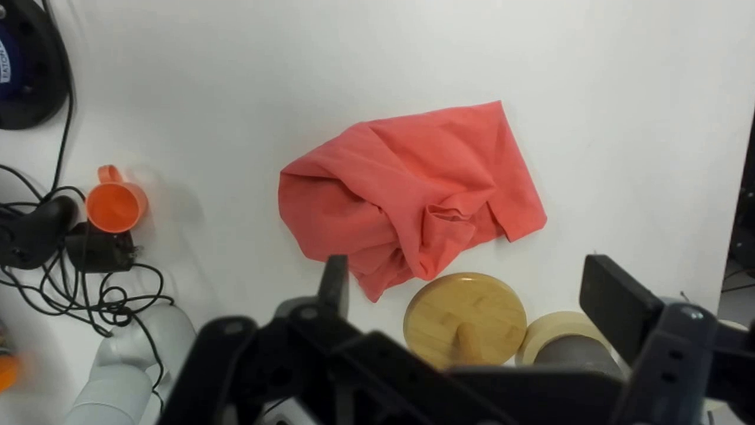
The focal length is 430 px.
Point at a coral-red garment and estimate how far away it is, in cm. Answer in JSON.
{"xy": [413, 189], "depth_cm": 42.1}
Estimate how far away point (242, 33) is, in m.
0.461
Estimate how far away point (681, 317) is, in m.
0.112
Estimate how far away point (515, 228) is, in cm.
50.3
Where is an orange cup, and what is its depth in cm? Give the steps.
Pixel: (116, 199)
Opposite edges: (93, 224), (128, 182)
Size in pixels = sqrt((128 - 93)**2 + (224 - 182)**2) = 55 px
Real size ~ 6.3 cm
Depth = focal length * real size / size in pixels = 430 * 6.3 / 55 = 49.3 cm
